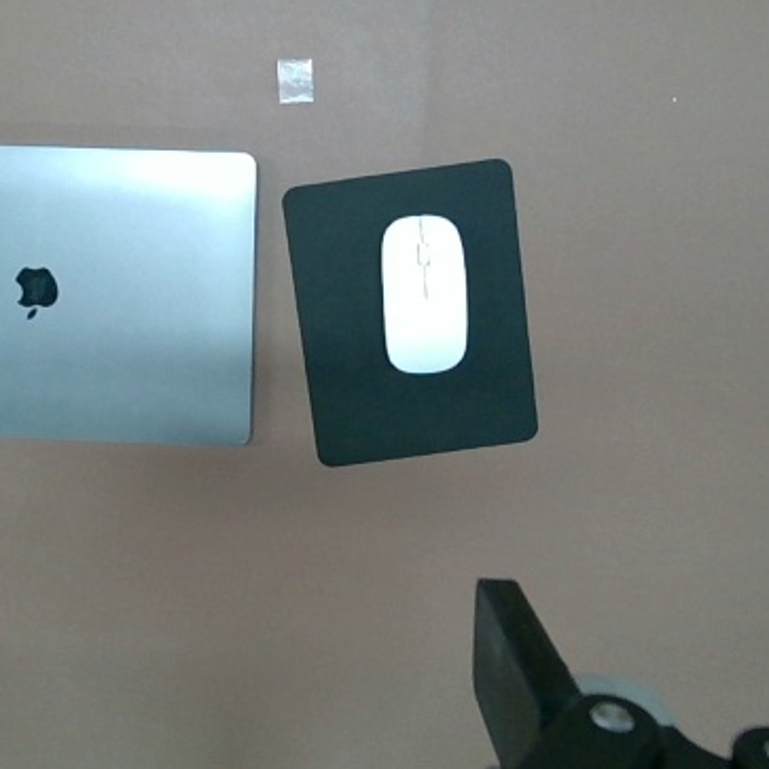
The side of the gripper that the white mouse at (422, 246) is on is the right.
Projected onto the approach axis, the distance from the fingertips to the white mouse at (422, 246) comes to 16.8 in.
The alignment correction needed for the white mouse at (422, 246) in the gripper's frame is 4.2 in to the right and 2.1 in up.
